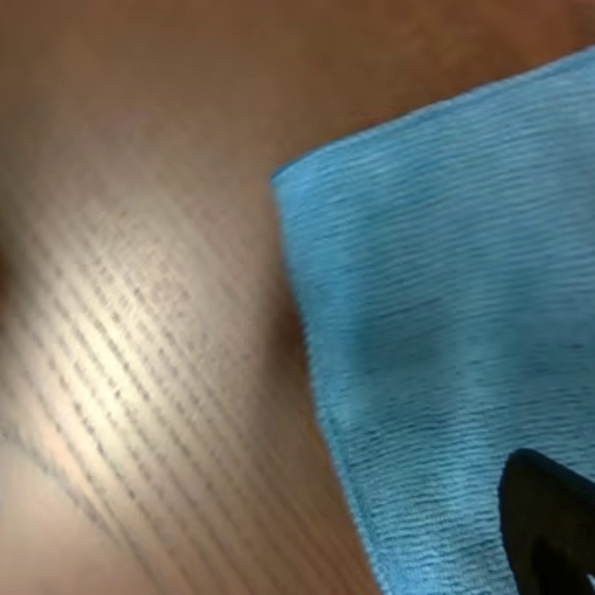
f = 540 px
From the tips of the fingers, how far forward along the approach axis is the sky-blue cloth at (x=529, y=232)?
6.0 centimeters from the fingertips.

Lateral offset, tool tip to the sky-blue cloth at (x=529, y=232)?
That's 7.4 centimeters right.

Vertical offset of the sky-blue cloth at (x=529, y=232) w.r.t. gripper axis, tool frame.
Go 2.9 centimeters up.

